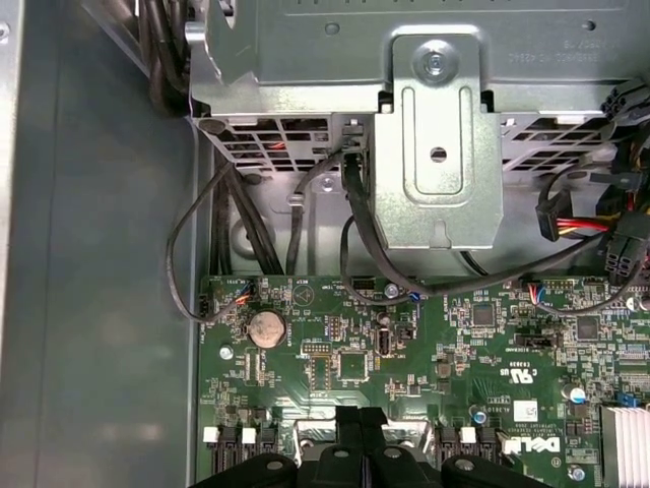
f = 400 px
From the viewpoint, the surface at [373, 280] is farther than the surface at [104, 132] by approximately 8.5cm.
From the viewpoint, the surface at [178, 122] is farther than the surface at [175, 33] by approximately 6.7cm.
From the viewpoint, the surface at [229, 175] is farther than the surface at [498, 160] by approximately 8.7cm.
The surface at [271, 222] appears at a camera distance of 25.3cm.
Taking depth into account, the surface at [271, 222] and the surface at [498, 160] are 14.3cm apart.
